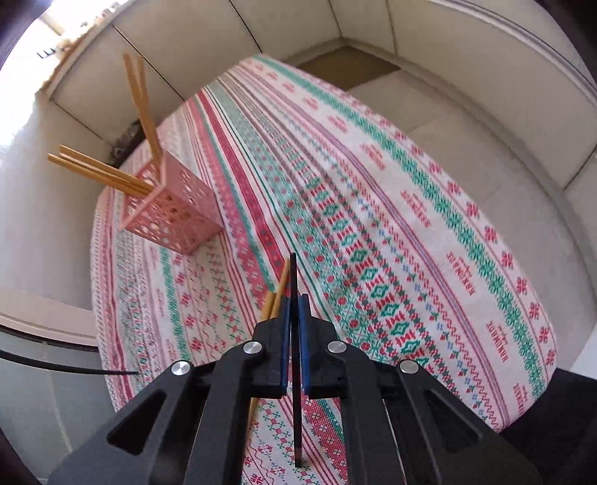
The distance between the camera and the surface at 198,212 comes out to 229 mm.
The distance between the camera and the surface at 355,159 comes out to 228 mm.
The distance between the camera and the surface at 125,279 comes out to 314 mm.
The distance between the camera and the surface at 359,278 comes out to 190 mm.
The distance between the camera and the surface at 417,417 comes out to 38 mm.
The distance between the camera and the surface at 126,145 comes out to 718 mm.
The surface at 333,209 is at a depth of 220 mm.
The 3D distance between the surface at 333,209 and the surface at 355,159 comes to 64 mm.
